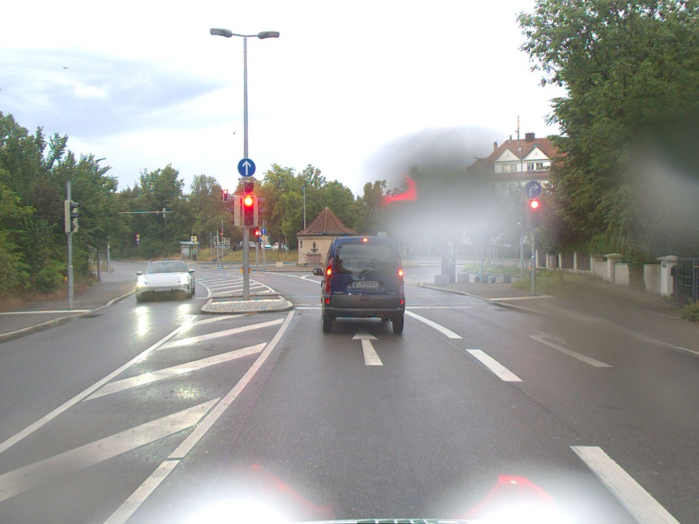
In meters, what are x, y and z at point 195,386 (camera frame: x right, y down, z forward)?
(-1.82, 1.40, 8.40)

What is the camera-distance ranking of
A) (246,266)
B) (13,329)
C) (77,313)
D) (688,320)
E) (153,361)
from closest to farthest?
(153,361)
(688,320)
(13,329)
(77,313)
(246,266)

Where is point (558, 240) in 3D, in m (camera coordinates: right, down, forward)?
(16.07, -1.56, 53.76)

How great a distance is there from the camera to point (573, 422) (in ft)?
21.4

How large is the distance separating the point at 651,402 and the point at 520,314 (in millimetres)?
10621

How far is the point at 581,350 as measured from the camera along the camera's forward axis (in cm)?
1165

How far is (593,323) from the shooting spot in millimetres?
14957

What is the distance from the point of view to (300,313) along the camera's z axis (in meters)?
17.9

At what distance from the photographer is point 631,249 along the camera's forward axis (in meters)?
18.5

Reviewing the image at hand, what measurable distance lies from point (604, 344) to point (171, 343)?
25.4 ft

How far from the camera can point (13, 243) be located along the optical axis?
27882mm

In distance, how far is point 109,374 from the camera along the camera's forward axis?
9.63 metres

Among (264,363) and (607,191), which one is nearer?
(264,363)

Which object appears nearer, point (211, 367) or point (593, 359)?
point (211, 367)

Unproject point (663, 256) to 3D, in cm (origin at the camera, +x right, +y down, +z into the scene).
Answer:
(803, -13, 1773)

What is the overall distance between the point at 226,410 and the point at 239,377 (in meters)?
1.76

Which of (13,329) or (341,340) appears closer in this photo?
(341,340)

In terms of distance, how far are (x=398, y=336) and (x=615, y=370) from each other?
467 centimetres

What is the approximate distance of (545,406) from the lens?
284 inches

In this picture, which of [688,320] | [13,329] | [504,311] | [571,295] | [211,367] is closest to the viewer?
[211,367]

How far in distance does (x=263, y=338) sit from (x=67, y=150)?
19806 mm

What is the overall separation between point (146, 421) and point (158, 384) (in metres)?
1.99

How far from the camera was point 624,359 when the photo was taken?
1054 cm
